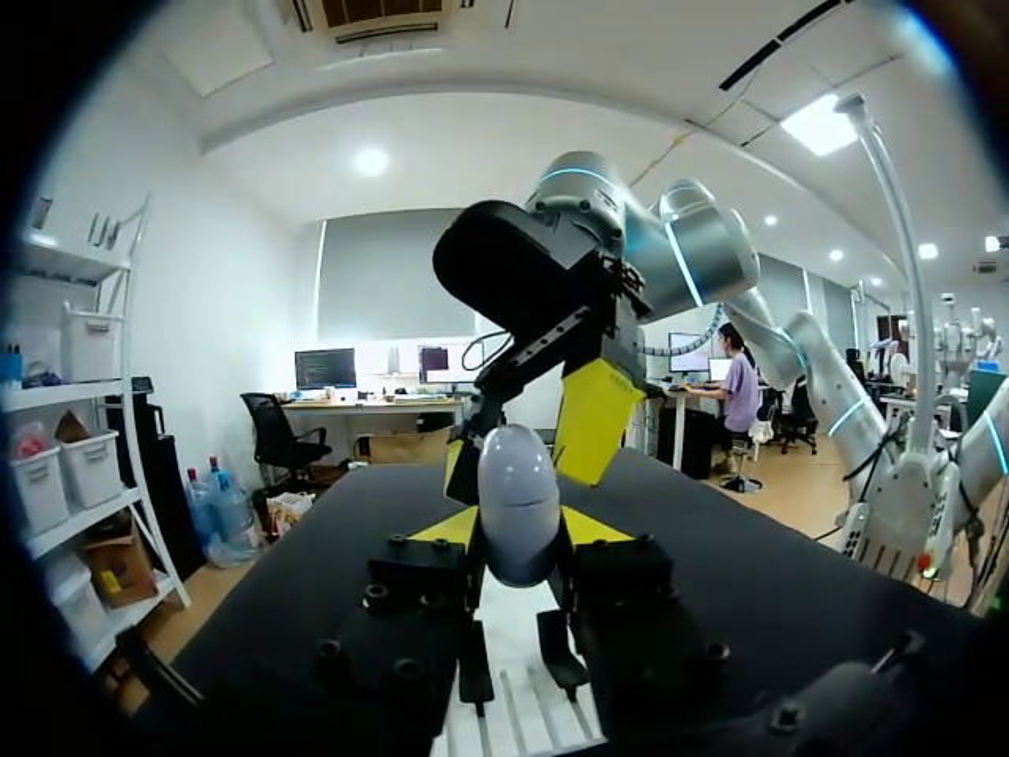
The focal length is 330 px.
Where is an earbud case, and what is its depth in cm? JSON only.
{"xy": [516, 502], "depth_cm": 9.0}
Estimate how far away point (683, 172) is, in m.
1.939
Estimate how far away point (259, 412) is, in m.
1.643
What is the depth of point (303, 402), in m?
2.050
